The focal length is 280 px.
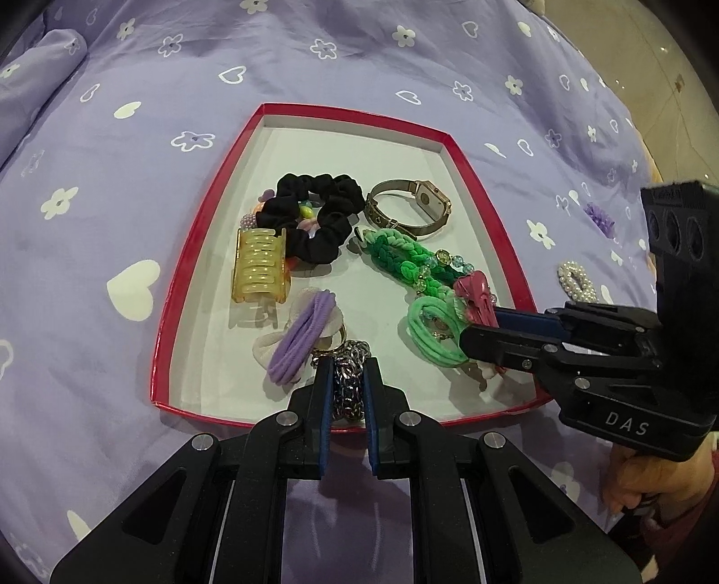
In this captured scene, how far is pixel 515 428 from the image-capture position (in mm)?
131

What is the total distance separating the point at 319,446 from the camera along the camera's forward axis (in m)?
0.071

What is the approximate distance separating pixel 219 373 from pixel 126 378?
0.053 metres

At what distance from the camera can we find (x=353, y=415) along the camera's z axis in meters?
0.114

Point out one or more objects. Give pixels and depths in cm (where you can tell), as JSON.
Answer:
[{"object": "lilac bedspread", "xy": [134, 148], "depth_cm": 17.4}, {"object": "shallow red-rimmed box lid", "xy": [205, 215], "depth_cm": 14.8}, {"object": "silver chain", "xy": [348, 382]}]

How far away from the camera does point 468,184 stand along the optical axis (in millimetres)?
230

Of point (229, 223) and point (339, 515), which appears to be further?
point (229, 223)

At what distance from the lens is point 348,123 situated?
0.836 ft

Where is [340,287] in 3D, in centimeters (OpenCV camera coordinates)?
(-0.4, -0.5, 16.4)

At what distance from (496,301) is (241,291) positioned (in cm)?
16.0

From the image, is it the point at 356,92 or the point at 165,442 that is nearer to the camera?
the point at 165,442

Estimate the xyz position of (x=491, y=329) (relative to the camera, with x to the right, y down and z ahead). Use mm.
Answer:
(71, 16, 122)

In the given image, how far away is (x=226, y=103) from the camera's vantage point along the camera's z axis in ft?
0.761

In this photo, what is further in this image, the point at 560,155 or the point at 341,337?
the point at 560,155

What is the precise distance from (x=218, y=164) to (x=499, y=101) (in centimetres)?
50.2

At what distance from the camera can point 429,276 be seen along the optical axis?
166 millimetres

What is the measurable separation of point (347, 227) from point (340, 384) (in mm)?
94

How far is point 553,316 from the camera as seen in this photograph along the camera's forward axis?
12.1 cm
